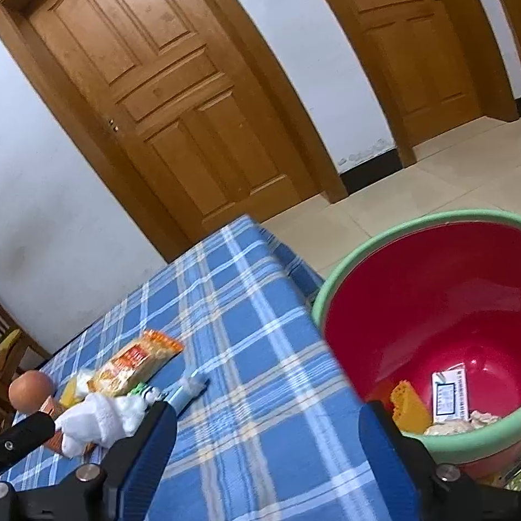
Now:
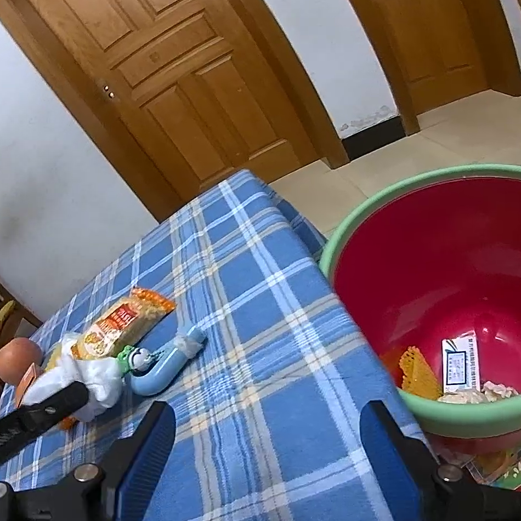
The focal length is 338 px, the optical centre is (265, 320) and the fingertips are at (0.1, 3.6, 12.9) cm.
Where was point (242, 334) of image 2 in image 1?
[243, 376]
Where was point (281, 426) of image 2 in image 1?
[276, 456]
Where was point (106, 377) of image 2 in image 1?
[134, 411]
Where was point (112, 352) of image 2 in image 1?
[126, 388]
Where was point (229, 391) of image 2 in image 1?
[231, 426]
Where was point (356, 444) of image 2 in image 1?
[337, 470]
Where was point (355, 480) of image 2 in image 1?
[336, 500]
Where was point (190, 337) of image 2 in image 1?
[193, 378]
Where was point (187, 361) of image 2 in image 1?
[191, 400]
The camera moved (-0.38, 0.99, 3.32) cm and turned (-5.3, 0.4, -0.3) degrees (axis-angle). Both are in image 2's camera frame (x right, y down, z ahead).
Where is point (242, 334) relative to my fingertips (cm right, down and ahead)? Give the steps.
Same point in image 1: (243, 376)
Lens distortion: too large to triangulate
Depth ~ 23.4 cm
Right of the camera = (x - centre x) * depth / focal length = (242 - 265) * 23.4 / 338 = -1.6 cm
Down from the camera = (y - centre y) * depth / focal length = (334 - 320) * 23.4 / 338 = 1.0 cm
From the fingertips = (right, down, depth) - fingertips = (-1.6, 1.0, 23.4) - (0.1, 3.6, 12.9) = (-1.7, -2.6, 10.5) cm
Between the fingers? no
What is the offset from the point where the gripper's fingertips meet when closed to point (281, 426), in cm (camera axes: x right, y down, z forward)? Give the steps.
Same point in image 1: (276, 456)
Lens distortion: small
Corrected for the turn = (276, 456) rotated by (5.3, -0.4, 0.3) degrees = (273, 421)
Disparity in x = 273 - 281 = -8 px, too small to triangulate
Depth ~ 17.4 cm
Right of the camera ~ 0.8 cm
Down from the camera ~ 5.7 cm
From the fingertips = (right, down, depth) - fingertips = (0.8, 5.7, 17.4) - (0.1, 3.6, 12.9) = (0.7, 2.1, 4.5) cm
Between the fingers? no
